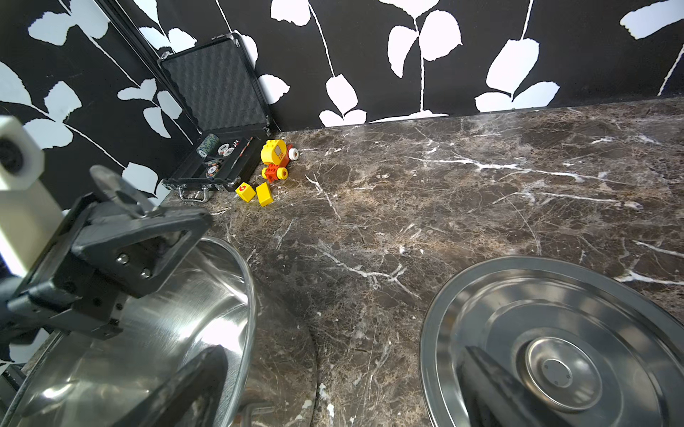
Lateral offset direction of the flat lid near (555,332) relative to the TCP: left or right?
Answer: Right.
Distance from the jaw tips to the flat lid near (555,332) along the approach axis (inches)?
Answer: 4.6 in.
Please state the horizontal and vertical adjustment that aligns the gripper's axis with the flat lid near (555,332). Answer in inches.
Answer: 9.0 in to the right, 5.0 in down.
